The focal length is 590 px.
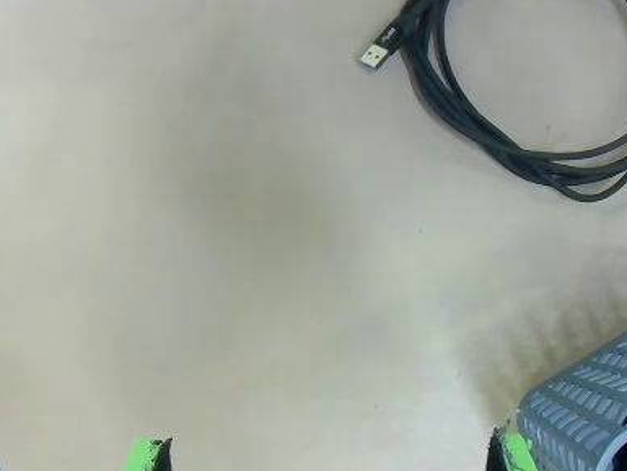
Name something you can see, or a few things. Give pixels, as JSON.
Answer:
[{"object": "loose cable", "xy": [580, 178]}]

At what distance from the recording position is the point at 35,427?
315 mm

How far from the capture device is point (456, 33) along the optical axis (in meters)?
0.324

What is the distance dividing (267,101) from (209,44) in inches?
1.96

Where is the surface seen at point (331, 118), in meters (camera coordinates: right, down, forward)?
(0.010, -0.065, 0.322)

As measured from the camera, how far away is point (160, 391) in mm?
315

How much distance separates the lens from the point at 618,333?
12.33 inches

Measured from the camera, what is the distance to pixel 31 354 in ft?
1.042

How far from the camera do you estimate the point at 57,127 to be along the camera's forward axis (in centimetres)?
32.5

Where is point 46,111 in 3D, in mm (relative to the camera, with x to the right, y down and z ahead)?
(-160, -76, 325)

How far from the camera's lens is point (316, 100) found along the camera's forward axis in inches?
12.70

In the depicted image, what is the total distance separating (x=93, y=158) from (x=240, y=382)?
15.3 centimetres

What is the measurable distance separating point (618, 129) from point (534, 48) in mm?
70

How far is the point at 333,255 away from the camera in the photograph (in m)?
0.318

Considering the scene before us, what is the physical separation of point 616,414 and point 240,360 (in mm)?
195
